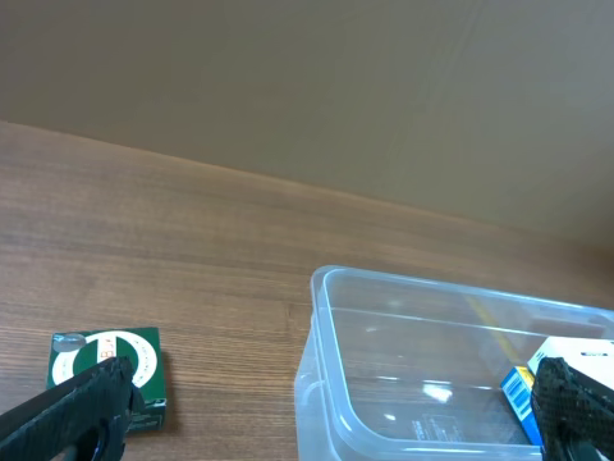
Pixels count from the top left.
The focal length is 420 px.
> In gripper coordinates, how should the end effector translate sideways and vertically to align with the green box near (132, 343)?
131 millimetres to the left / 110 millimetres down.
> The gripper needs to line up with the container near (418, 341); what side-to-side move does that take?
66 millimetres to the right.
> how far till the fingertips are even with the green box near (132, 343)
135 millimetres.
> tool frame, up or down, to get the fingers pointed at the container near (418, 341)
Down.
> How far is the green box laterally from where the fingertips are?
131 millimetres to the left.
